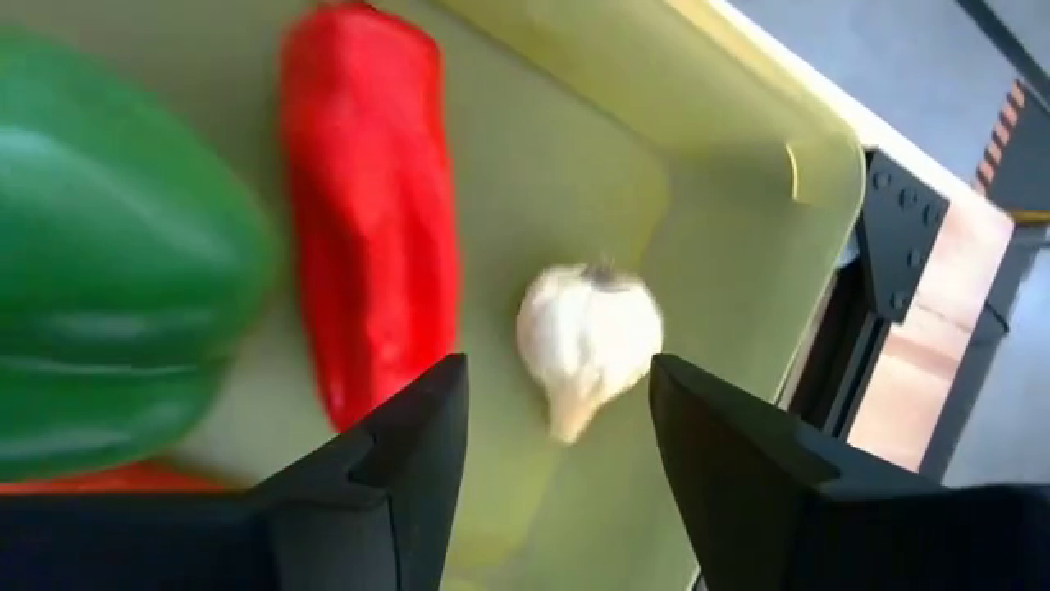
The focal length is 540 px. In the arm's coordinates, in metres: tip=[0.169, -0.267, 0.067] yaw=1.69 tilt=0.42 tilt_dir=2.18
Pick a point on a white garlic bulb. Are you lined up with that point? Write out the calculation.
White garlic bulb: pixel (589, 343)
Where the gripper would land: (472, 313)
Offset right in the picture ~ 0.032 m
Offset up in the picture ~ -0.008 m
Picture right, in the arm's axes = (cos(yaw), sin(yaw)) = (cos(1.69), sin(1.69)) = (-0.119, 0.993)
Picture up, in the arm's axes = (-sin(yaw), cos(yaw)) = (-0.993, -0.119)
Move = offset right * picture right + offset up * picture up = 0.032 * (-0.119, 0.993) + (-0.008) * (-0.993, -0.119) = (0.004, 0.033) m
New position = tip + move = (0.169, -0.267) + (0.004, 0.033) = (0.173, -0.234) m
Distance to move = sqrt(0.004**2 + 0.033**2) = 0.033 m
Lined up (within 0.02 m)? 0.033 >= 0.02, so no
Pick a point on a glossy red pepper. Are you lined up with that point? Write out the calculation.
Glossy red pepper: pixel (365, 197)
Where the gripper would land: (472, 313)
Offset right in the picture ~ -0.036 m
Offset up in the picture ~ 0.038 m
Picture right, in the arm's axes = (cos(yaw), sin(yaw)) = (cos(1.69), sin(1.69)) = (-0.119, 0.993)
Picture up, in the arm's axes = (-sin(yaw), cos(yaw)) = (-0.993, -0.119)
Move = offset right * picture right + offset up * picture up = -0.036 * (-0.119, 0.993) + 0.038 * (-0.993, -0.119) = (-0.033, -0.040) m
New position = tip + move = (0.169, -0.267) + (-0.033, -0.040) = (0.136, -0.307) m
Distance to move = sqrt((-0.033)**2 + (-0.040)**2) = 0.052 m
Lined up (within 0.02 m)? 0.052 >= 0.02, so no
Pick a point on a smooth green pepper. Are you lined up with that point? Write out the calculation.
Smooth green pepper: pixel (115, 279)
Where the gripper would land: (472, 313)
Offset right in the picture ~ -0.077 m
Offset up in the picture ~ 0.024 m
Picture right, in the arm's axes = (cos(yaw), sin(yaw)) = (cos(1.69), sin(1.69)) = (-0.119, 0.993)
Picture up, in the arm's axes = (-sin(yaw), cos(yaw)) = (-0.993, -0.119)
Move = offset right * picture right + offset up * picture up = -0.077 * (-0.119, 0.993) + 0.024 * (-0.993, -0.119) = (-0.015, -0.079) m
New position = tip + move = (0.169, -0.267) + (-0.015, -0.079) = (0.154, -0.346) m
Distance to move = sqrt((-0.015)**2 + (-0.079)**2) = 0.080 m
Lined up (within 0.02 m)? 0.080 >= 0.02, so no
